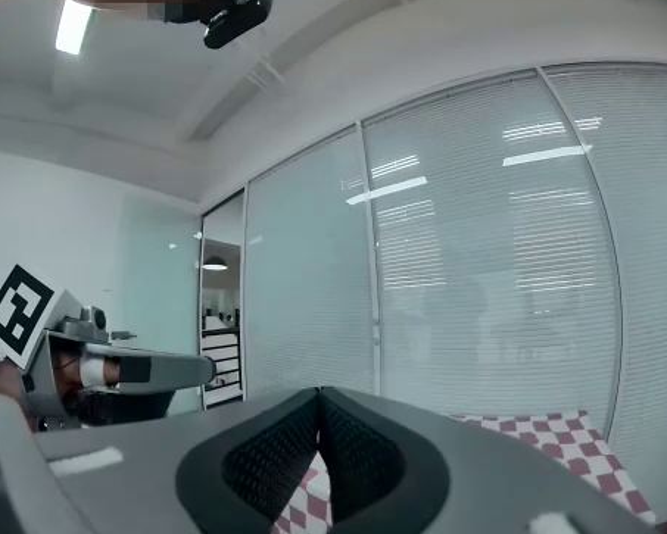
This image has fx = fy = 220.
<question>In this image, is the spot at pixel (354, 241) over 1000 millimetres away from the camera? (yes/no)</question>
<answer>yes</answer>
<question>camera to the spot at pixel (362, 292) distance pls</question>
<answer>Around 1148 millimetres.</answer>
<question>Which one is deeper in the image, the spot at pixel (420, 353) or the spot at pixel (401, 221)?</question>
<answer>The spot at pixel (401, 221) is the more distant one.</answer>
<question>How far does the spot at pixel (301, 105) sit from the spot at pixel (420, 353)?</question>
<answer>Looks like 1981 millimetres.</answer>
